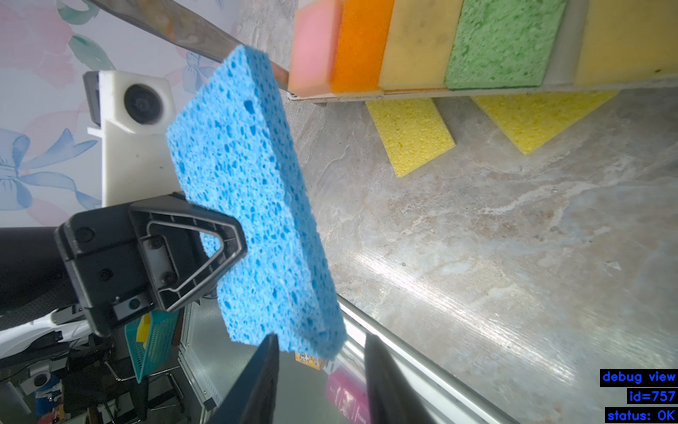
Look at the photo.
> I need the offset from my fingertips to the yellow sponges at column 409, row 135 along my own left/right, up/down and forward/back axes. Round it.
11 centimetres to the right, 3 centimetres up, 26 centimetres forward
